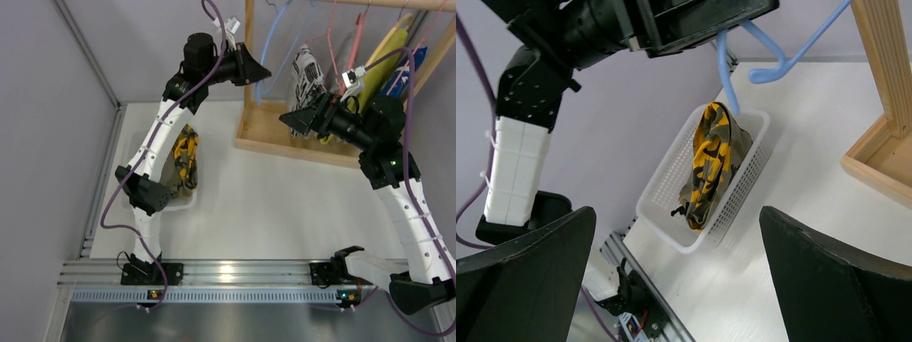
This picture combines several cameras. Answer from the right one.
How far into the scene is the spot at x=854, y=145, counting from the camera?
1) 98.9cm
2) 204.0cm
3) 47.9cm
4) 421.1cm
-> 3
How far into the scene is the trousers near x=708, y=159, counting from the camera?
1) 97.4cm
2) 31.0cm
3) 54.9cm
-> 3
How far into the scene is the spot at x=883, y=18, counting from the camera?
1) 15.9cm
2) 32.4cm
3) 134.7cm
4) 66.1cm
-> 2
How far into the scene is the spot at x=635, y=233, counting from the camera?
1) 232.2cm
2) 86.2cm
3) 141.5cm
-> 2
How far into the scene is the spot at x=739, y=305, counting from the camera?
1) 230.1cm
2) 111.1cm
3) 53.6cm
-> 3
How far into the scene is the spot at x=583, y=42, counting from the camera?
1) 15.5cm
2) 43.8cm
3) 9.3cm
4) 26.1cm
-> 4
